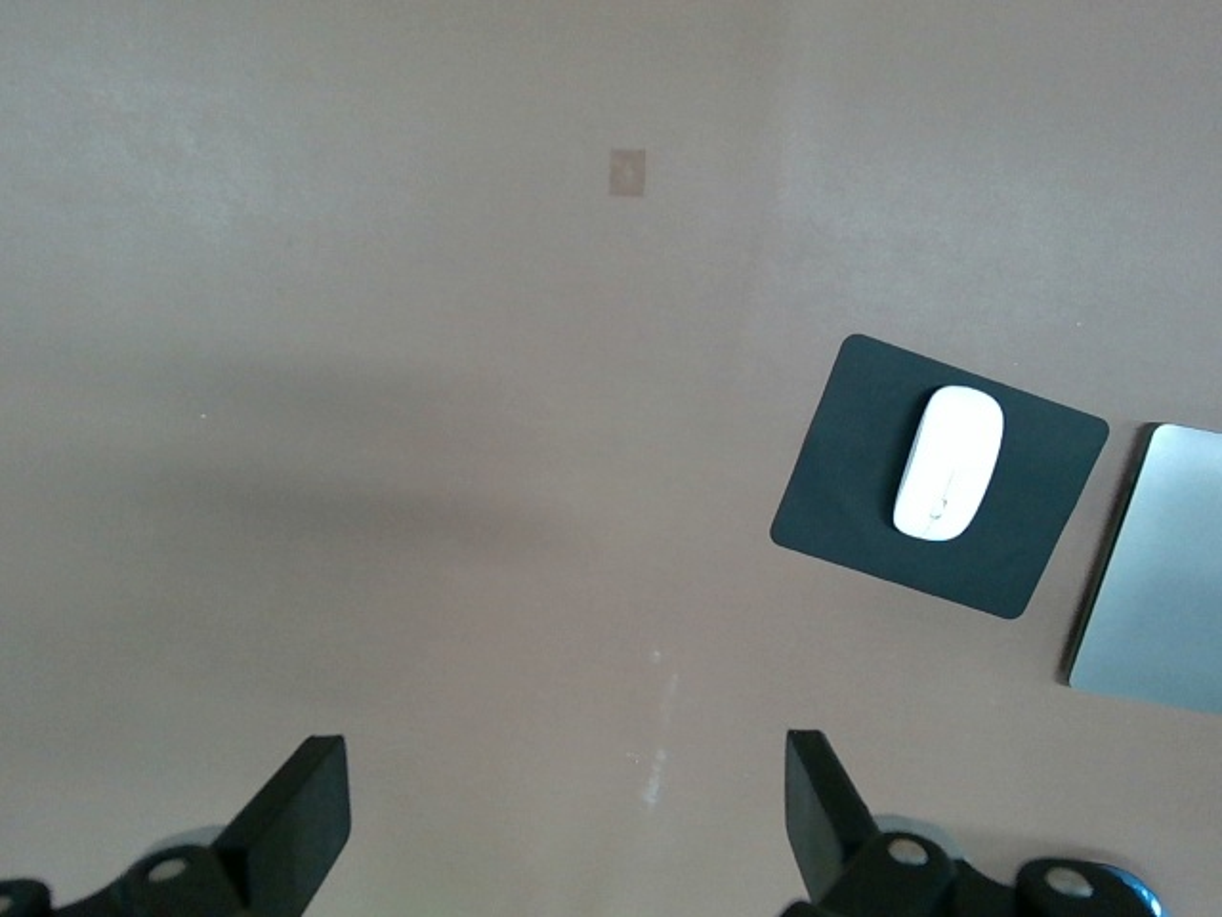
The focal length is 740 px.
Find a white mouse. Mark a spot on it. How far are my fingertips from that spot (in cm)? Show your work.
Where the fingertips would meet: pixel (570, 746), depth ~ 16.4 cm
White mouse: pixel (951, 459), depth ~ 51.5 cm
Ahead = object depth - fingertip depth = 51.5 - 16.4 = 35.1 cm
Right of the fingertips ~ 24.4 cm
Down from the fingertips ~ -6.7 cm
Distance = sqrt(ahead**2 + right**2 + down**2) = sqrt(35.1**2 + 24.4**2 + (-6.7)**2) = 43.3 cm
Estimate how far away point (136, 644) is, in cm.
56.9
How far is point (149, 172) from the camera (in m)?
0.495
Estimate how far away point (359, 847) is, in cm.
60.8
